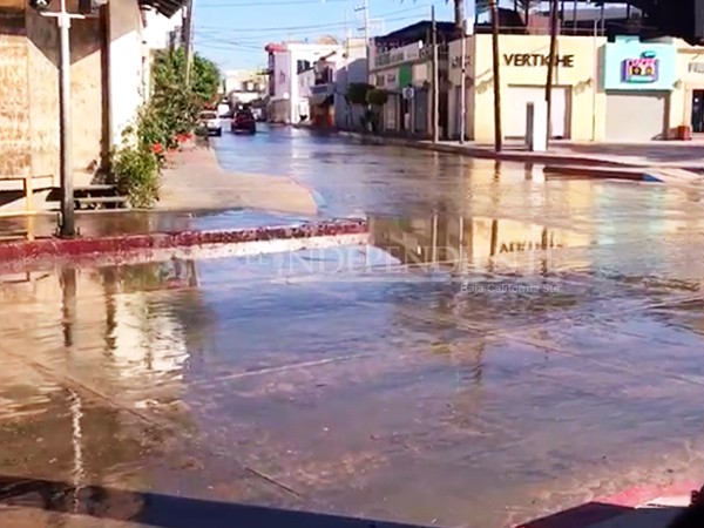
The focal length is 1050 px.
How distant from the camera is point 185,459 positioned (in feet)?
18.6

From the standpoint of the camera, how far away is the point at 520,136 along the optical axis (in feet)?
177

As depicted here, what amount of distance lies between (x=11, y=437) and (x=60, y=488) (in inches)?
37.3

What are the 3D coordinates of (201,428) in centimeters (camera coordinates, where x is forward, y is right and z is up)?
(620, -88, -97)

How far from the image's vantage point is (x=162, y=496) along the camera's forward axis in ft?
16.8

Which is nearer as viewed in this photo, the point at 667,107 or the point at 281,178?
the point at 281,178

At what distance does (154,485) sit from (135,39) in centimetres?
1465

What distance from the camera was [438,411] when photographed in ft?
21.5

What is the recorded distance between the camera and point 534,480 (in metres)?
5.37

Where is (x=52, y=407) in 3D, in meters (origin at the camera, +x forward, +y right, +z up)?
(6.61, -1.86, -0.89)

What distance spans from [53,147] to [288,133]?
203 feet

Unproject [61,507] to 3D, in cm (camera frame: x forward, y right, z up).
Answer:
(501, -137, -115)

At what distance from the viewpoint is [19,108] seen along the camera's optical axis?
16.0m

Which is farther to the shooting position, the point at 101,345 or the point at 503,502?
the point at 101,345

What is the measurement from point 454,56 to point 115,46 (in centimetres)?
4140

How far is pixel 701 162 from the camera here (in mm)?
34806

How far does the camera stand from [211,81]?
49.7m

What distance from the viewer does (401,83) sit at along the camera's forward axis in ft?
220

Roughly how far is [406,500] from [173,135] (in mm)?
22108

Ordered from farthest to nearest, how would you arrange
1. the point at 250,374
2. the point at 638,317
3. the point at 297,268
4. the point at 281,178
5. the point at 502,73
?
1. the point at 502,73
2. the point at 281,178
3. the point at 297,268
4. the point at 638,317
5. the point at 250,374

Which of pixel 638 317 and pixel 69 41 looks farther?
pixel 69 41

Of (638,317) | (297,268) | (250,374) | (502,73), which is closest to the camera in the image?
(250,374)

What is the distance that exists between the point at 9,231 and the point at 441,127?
4751cm
